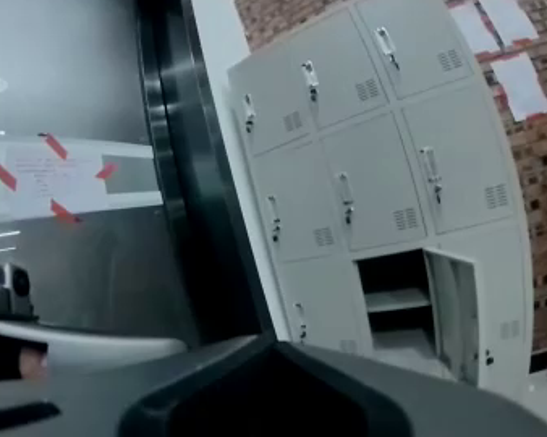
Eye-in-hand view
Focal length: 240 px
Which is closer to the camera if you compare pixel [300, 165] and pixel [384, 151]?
pixel [384, 151]

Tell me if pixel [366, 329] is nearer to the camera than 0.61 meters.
no

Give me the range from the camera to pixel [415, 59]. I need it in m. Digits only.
0.621

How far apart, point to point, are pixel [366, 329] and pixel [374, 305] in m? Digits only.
0.100

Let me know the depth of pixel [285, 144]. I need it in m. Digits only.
0.883

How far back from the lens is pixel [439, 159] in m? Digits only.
0.639

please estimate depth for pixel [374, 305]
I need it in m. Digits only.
0.868

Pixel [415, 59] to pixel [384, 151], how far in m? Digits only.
0.322

